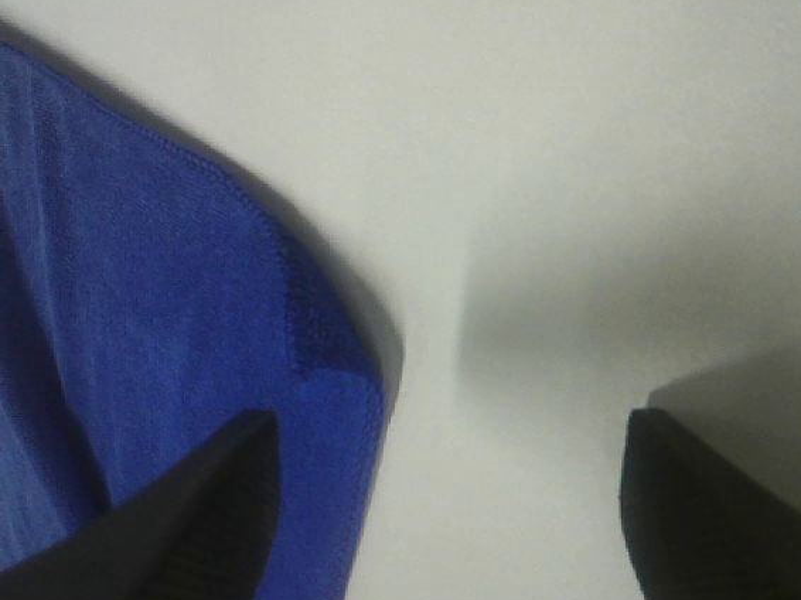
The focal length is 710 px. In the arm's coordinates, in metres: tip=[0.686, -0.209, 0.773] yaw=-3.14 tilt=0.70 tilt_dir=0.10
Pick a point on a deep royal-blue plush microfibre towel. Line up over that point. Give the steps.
Deep royal-blue plush microfibre towel: pixel (164, 309)
Where the gripper would land: (550, 384)
Offset right in the image ≈ -0.131 m
Offset up in the image ≈ -0.023 m (measured in the arm's xy plane; from this camera angle, the point appears above the landing spot)
Image right, in the arm's axes = (cos(yaw), sin(yaw)) = (cos(-3.14), sin(-3.14)) = (-1.000, -0.002)
Image up, in the arm's axes = (-sin(yaw), cos(yaw)) = (0.002, -1.000)
Move = offset right * image right + offset up * image up = -0.131 * (-1.000, -0.002) + (-0.023) * (0.002, -1.000) = (0.131, 0.023) m
Goal = tip + move = (0.686, -0.209) + (0.131, 0.023) = (0.817, -0.186) m
Length of the move = sqrt(0.131^2 + 0.023^2) = 0.133 m
Already lined up (within 0.02 m)? 0.133 >= 0.02, so no
